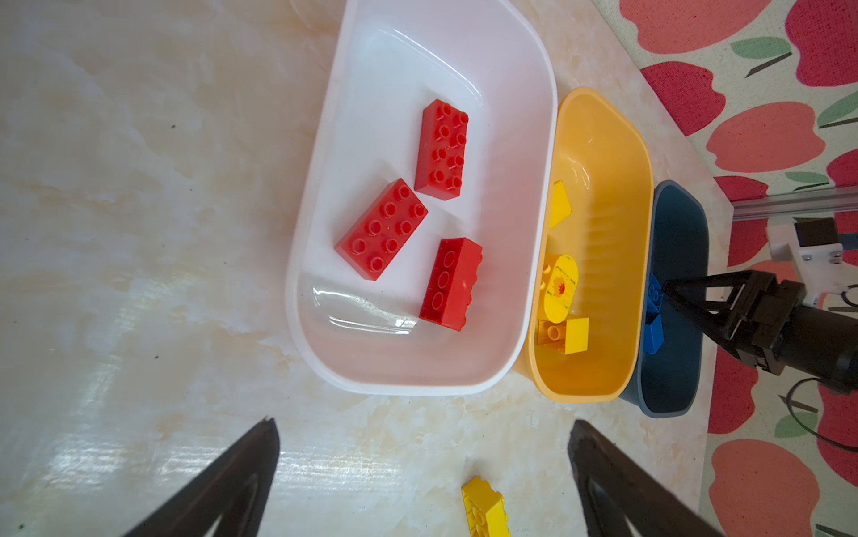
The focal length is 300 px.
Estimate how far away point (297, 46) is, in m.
0.197
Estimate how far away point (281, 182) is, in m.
0.192
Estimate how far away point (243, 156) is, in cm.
18.1
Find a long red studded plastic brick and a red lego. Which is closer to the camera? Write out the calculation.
Long red studded plastic brick: pixel (371, 245), depth ≈ 20.2 cm
Red lego: pixel (457, 260), depth ≈ 22.6 cm
Depths: 20.2 < 22.6
Closer: long red studded plastic brick
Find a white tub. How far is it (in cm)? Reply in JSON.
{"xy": [457, 51], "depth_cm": 23.9}
